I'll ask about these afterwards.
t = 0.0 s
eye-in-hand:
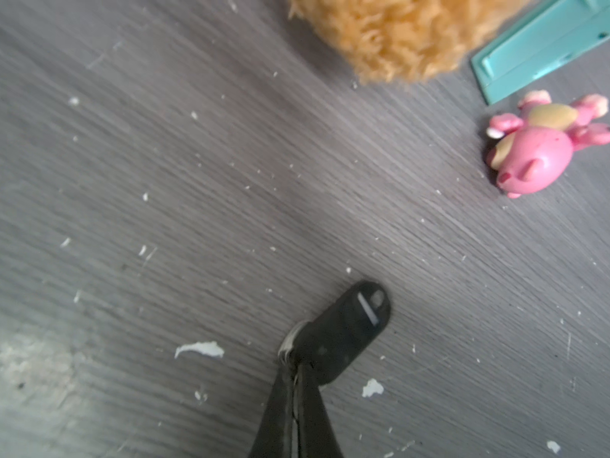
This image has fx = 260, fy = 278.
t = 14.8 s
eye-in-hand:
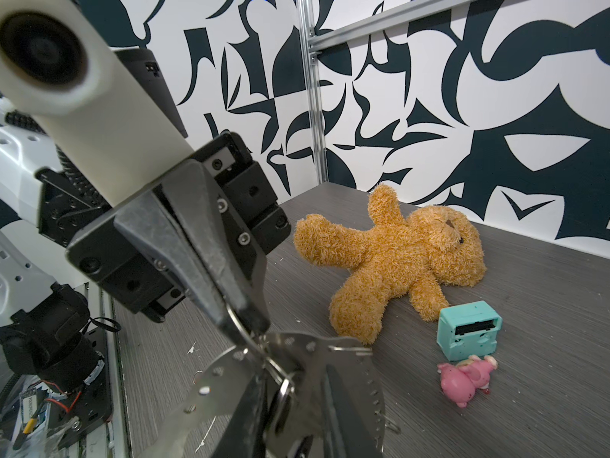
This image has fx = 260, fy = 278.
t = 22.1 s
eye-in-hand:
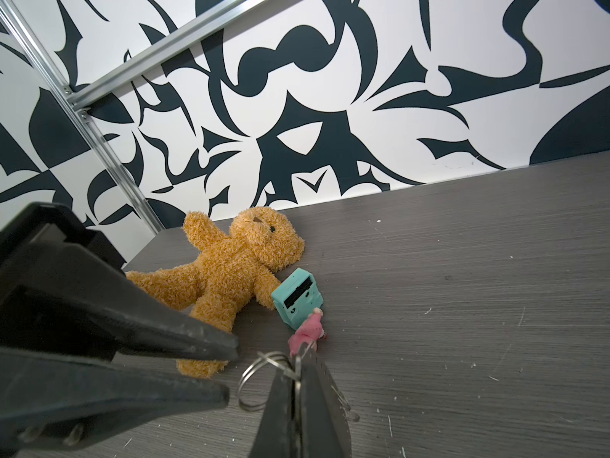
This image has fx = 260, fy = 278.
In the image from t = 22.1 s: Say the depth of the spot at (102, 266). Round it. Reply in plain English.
The range from the camera to the spot at (102, 266) is 10 centimeters.
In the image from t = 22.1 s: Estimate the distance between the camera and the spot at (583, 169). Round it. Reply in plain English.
Looking through the camera, the spot at (583, 169) is about 45 centimeters away.
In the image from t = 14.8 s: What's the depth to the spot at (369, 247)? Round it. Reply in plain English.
The estimated depth of the spot at (369, 247) from the camera is 42 centimeters.
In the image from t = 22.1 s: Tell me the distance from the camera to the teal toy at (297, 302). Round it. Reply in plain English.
Along the camera's viewing axis, the teal toy at (297, 302) is 36 centimeters out.
